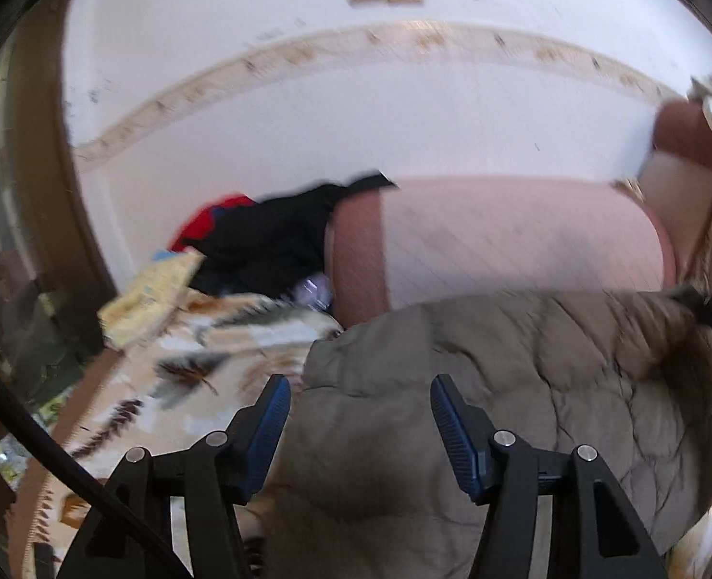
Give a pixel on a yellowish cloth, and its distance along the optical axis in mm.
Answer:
(147, 299), 553 mm

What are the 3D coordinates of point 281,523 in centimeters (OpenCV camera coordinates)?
(-6.3, 19.1, 18.1)

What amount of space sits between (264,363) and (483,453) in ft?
1.36

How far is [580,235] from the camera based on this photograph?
0.41 metres

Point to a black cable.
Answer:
(75, 467)

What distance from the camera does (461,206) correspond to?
0.48 meters

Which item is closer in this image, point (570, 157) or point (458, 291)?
point (458, 291)

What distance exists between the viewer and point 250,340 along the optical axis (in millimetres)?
456

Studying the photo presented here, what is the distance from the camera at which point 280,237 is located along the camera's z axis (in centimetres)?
58.1

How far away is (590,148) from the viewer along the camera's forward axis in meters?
0.53

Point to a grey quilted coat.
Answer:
(484, 366)

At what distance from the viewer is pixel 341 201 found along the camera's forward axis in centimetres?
57.4

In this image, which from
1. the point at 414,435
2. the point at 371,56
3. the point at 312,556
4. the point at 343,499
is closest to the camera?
the point at 312,556

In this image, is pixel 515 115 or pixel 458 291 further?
pixel 515 115

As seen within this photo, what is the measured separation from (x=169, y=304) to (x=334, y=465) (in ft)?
1.66

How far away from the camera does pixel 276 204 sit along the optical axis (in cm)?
62.3

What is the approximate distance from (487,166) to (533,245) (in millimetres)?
294

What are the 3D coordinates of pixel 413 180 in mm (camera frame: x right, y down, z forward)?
(125, -240, 612)

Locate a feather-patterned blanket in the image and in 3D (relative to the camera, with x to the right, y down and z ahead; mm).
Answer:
[181,366], at (-297, 127, 427)

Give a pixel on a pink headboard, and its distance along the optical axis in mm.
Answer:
(508,241), 431 mm

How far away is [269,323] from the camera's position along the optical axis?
1.581 feet

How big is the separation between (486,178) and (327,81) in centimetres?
42.1
